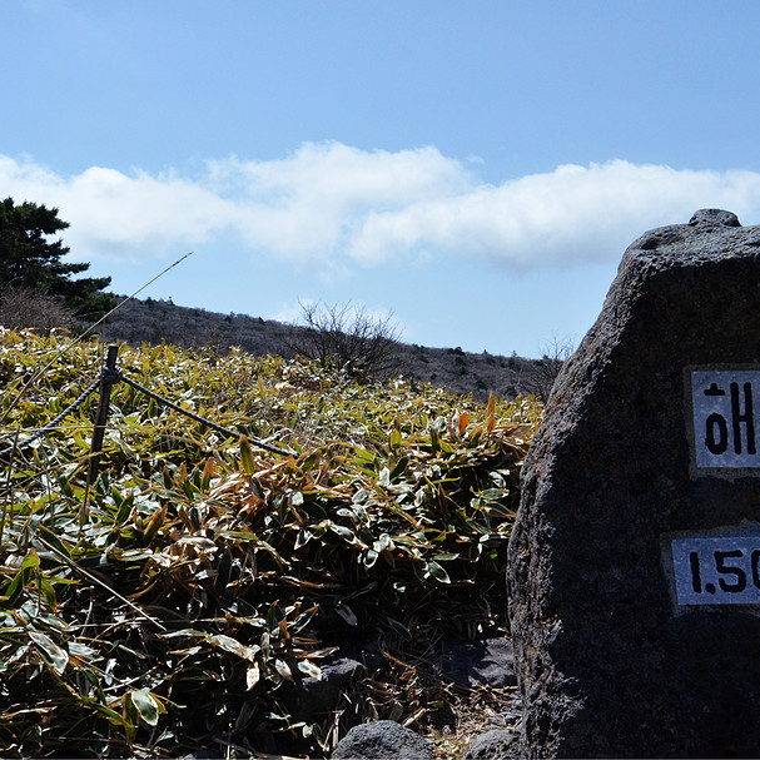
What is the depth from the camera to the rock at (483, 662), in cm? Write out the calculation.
Edge pixels: (441, 670), (515, 660)
Actual size parallel to the image plane ≈ 25.5 cm
Size in pixels = √((515 - 441)² + (670 - 660)²) = 75 px
Focal length ≈ 920 px
Distance = focal length × actual size / size in pixels = 920 × 25.5 / 75 = 312.8 cm
